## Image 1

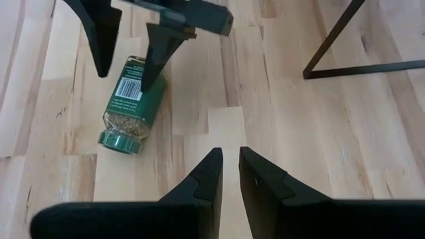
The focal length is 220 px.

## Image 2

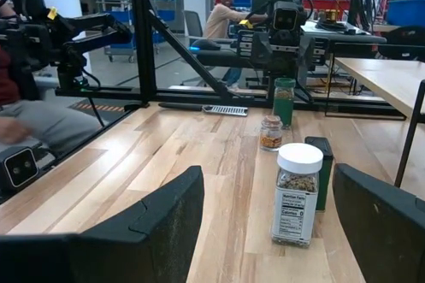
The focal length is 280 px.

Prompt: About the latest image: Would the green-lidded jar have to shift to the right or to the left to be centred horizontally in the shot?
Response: Left

